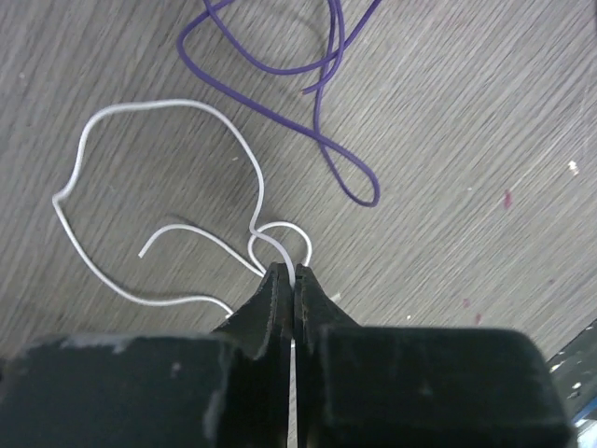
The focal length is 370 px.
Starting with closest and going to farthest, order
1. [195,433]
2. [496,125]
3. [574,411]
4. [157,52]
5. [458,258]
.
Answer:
1. [195,433]
2. [157,52]
3. [496,125]
4. [458,258]
5. [574,411]

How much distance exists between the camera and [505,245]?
7.51 inches

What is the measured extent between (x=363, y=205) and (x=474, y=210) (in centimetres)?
5.7

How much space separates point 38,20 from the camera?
0.414ft

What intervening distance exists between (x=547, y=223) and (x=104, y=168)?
21.3 cm

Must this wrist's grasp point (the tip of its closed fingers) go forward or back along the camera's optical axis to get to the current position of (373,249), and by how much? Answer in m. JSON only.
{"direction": "forward", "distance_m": 0.032}

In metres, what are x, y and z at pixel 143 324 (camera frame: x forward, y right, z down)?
(0.181, -0.078, 0.049)

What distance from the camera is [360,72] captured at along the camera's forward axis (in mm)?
147

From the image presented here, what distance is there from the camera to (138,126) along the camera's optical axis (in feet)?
0.47

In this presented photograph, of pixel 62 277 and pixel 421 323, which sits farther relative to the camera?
pixel 421 323

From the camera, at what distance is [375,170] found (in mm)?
165

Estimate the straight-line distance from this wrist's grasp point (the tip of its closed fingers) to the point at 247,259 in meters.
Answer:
0.03

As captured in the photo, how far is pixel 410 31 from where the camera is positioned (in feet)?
0.47

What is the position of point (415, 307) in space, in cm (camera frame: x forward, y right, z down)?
(19.9, 6.3, 4.4)

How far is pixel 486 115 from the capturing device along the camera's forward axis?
0.528ft

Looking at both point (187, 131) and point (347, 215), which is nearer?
point (187, 131)

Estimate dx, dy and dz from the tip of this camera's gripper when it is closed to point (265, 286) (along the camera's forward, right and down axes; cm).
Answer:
(-3.6, -0.7, 0.0)

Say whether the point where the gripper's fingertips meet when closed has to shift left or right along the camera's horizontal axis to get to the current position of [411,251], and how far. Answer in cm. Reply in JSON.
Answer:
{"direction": "right", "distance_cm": 6.0}

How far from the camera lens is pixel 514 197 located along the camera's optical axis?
7.08 inches

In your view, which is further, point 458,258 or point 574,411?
point 574,411

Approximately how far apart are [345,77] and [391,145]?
0.04 m

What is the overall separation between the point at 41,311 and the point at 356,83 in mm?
176

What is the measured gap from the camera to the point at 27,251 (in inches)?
6.24

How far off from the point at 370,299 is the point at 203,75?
0.436 ft

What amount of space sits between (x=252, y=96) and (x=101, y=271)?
0.10 metres

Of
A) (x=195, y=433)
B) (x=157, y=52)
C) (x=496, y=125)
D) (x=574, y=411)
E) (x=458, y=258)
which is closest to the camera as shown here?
(x=195, y=433)

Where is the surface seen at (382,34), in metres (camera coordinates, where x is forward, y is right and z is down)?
(0.142, 0.033, -0.075)
